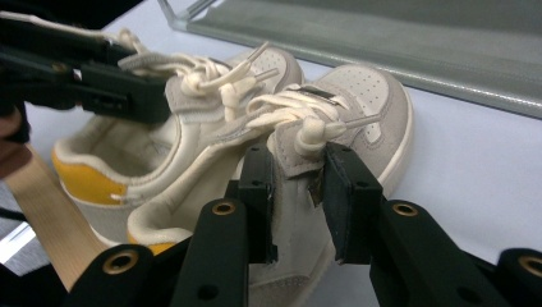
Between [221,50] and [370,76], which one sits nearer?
[370,76]

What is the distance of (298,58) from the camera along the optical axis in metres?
0.24

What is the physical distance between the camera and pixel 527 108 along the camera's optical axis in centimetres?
15.6

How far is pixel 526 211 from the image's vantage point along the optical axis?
12.9 cm

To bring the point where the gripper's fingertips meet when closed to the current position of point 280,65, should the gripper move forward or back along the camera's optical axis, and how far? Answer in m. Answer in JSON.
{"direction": "forward", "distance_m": 0.065}

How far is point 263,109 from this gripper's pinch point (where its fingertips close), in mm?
28

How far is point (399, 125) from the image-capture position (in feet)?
0.42

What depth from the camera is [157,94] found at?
0.404 feet

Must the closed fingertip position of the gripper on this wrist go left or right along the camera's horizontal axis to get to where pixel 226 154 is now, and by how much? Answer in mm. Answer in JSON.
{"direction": "left", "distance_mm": 26}

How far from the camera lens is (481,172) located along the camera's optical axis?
14.6 centimetres

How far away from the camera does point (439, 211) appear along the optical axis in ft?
0.46

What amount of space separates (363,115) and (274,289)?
8.3 centimetres

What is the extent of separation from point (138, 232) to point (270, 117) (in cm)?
6.0

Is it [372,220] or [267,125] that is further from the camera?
[267,125]

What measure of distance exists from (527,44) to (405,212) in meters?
0.20

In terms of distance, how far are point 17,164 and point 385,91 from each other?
21.9cm

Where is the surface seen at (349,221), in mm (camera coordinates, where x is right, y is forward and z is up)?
(21, 73, -18)

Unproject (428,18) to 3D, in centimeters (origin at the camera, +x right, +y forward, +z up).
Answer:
(13.1, 22.7, 11.1)

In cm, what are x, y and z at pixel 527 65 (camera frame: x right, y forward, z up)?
(16.3, 17.5, 5.5)

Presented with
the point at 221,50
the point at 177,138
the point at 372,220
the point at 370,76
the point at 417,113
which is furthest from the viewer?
the point at 221,50

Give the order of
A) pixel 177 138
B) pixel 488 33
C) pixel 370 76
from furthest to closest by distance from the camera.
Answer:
pixel 488 33 > pixel 370 76 > pixel 177 138

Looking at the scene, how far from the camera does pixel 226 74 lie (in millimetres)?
139

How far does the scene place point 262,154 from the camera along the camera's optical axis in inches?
3.58

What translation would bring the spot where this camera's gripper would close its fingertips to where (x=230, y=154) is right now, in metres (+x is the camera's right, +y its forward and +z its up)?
(-0.025, 0.000, 0.006)

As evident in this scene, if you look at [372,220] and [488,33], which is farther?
[488,33]

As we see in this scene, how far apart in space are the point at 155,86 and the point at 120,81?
1.7cm

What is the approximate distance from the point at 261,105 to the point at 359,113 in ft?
0.15
